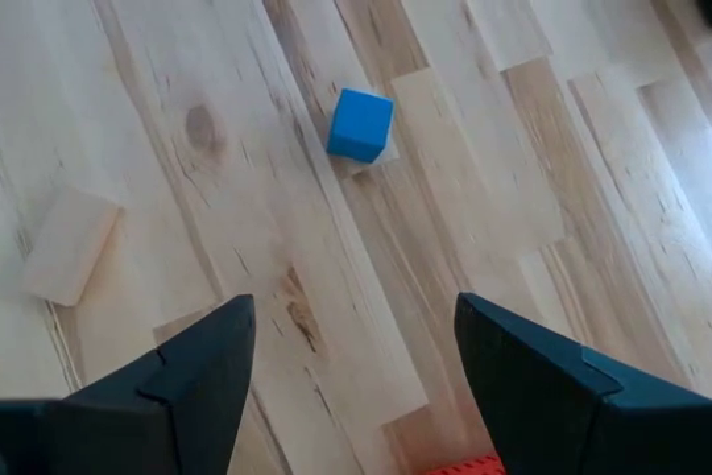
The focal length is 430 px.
Q: Looking through the camera, which side of the tan block at (x=67, y=244) does the blue cube at (x=359, y=124) not sit on, left or right? Answer in JSON.
A: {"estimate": "left"}
Q: For someone standing opposite the camera and facing it, is the tan block at (x=67, y=244) to their right or left of the blue cube at (x=359, y=124)? Answer in JSON.
A: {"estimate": "right"}
